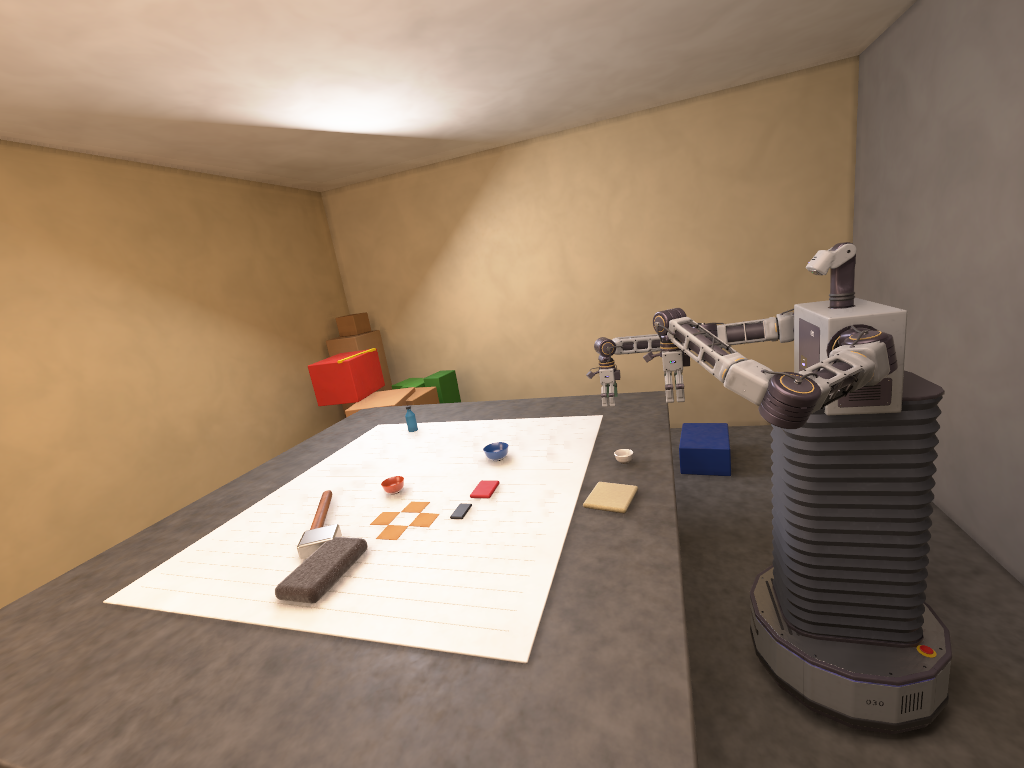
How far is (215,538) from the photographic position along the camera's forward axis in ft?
5.929

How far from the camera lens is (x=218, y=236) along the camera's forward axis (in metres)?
3.450

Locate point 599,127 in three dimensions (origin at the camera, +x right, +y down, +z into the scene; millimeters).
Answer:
(716, -2100, 3645)

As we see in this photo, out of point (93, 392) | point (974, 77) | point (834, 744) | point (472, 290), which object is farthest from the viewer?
point (472, 290)

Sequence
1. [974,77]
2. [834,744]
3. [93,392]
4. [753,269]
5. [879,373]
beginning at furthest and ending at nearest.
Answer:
[753,269] > [93,392] > [974,77] > [834,744] > [879,373]

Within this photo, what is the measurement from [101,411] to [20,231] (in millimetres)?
1032

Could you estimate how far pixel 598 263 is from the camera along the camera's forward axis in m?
3.945

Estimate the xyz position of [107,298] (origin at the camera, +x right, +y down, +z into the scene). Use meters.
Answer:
(-2.479, -0.524, 2.728)

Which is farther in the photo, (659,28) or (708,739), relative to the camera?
(659,28)

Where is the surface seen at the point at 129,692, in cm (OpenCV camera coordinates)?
(-96.0, 77.4, 111.7)

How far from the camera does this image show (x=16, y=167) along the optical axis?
2375 millimetres

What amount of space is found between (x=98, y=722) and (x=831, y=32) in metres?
4.338

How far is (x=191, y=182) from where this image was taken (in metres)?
3.275

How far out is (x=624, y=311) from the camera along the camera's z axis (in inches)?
157.30

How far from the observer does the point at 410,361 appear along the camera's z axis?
479.7cm

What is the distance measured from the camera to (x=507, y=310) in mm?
4315

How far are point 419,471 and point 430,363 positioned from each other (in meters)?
2.698

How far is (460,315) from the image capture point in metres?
4.475

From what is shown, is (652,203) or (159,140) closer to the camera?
(159,140)

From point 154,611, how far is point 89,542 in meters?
1.740

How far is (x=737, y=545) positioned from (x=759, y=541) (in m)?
0.126

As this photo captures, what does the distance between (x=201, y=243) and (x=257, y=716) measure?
11.190 feet
